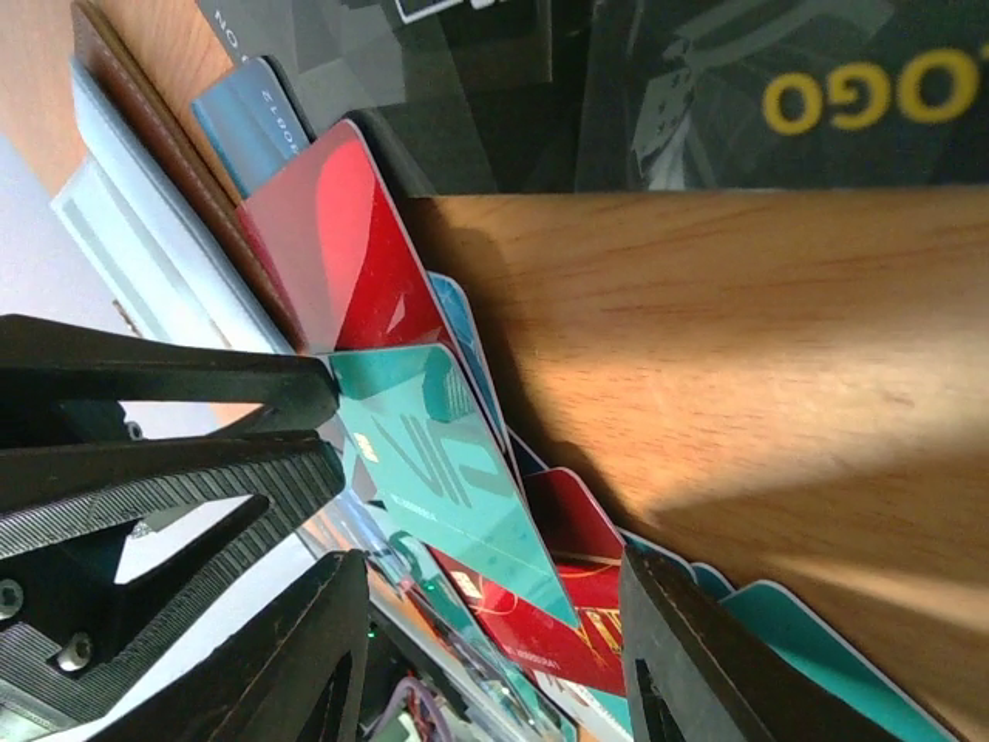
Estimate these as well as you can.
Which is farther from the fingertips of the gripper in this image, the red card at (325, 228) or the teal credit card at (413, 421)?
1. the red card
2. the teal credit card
1
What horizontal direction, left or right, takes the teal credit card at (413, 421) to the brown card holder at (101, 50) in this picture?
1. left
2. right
1
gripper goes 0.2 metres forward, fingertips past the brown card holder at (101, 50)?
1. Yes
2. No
1
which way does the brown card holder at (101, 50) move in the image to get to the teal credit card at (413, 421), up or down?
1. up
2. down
2
